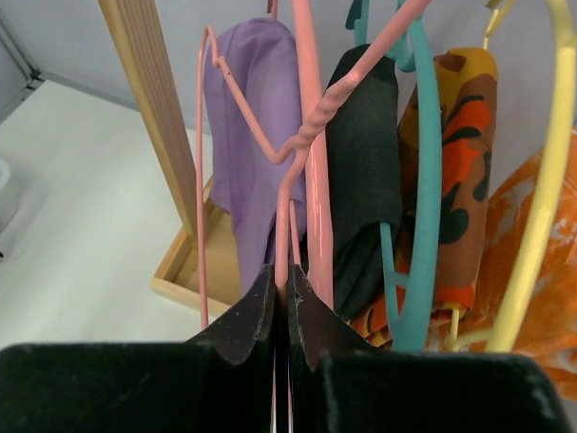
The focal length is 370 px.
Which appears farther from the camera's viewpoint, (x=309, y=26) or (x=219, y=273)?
(x=219, y=273)

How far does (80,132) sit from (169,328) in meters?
0.463

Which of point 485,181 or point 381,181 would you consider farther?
point 485,181

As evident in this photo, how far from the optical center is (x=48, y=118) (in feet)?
2.571

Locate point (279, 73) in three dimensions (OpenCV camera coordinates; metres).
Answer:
(-0.008, -0.134, 0.350)

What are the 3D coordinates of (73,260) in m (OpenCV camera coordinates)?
(-0.370, 0.075, 0.639)

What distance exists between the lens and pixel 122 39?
0.298 metres

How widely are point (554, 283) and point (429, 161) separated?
21.7 centimetres

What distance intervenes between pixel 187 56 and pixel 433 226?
62.7cm

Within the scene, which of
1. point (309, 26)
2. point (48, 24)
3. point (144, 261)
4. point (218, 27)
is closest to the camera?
point (309, 26)

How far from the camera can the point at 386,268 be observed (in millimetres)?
231

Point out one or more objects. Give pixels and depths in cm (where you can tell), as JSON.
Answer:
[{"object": "purple trousers", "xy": [244, 131]}, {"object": "black garment", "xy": [363, 160], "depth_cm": 28.3}, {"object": "teal hanger", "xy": [425, 179]}, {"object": "yellow hanger", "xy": [539, 207]}]

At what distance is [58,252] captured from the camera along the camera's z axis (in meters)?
0.644

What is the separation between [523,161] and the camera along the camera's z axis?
1.899 feet

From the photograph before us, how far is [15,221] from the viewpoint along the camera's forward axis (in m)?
0.667

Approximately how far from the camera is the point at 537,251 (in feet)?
0.594

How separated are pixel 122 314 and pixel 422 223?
56.5 centimetres

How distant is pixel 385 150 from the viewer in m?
0.282
